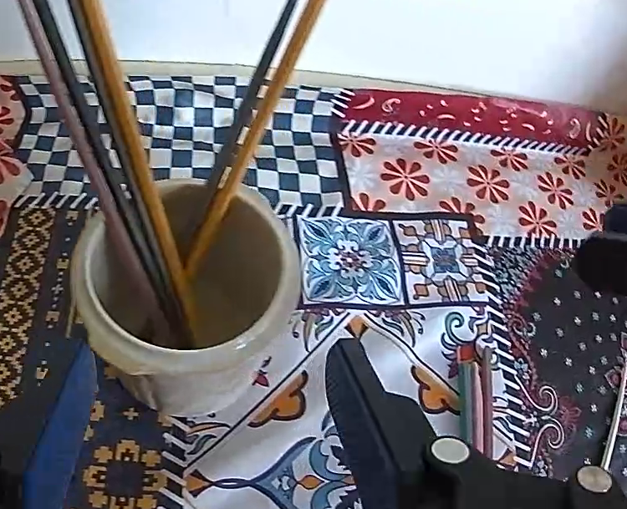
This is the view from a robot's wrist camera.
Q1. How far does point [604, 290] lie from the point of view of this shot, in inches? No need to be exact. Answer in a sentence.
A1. Point [604, 290] sits about 6 in away.

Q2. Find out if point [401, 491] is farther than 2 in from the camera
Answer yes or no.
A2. yes

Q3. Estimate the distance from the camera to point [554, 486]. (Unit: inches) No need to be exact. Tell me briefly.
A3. 3 in.

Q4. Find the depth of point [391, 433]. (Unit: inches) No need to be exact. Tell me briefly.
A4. About 4 in from the camera.

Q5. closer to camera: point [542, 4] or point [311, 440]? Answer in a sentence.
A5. Point [311, 440] is nearer.

